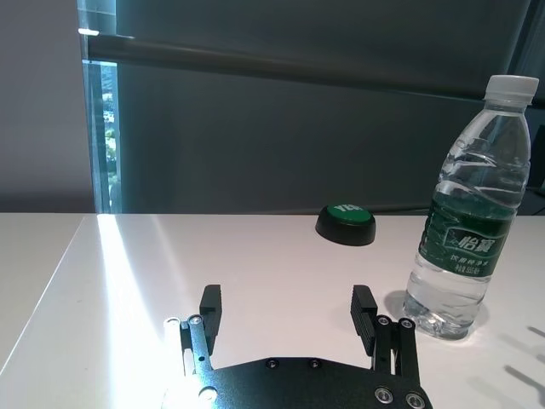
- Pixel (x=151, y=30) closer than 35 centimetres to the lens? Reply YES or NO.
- NO
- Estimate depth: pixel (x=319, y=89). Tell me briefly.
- Its depth is about 103 centimetres.
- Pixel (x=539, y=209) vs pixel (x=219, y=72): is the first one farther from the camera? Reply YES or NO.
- YES
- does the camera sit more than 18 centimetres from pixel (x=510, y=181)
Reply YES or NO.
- YES
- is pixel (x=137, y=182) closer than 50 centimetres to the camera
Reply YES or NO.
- NO
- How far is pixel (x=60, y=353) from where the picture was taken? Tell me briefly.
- Somewhere near 25 centimetres.
